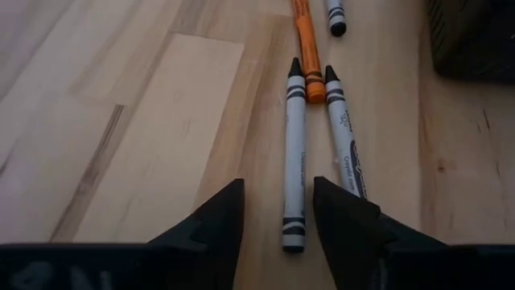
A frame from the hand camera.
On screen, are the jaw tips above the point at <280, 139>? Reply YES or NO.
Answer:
NO
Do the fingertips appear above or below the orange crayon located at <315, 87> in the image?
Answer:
below
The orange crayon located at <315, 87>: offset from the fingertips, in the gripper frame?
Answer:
0.017 metres right, 0.040 metres up, 0.031 metres forward
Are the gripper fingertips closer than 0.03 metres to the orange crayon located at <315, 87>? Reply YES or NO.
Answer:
NO
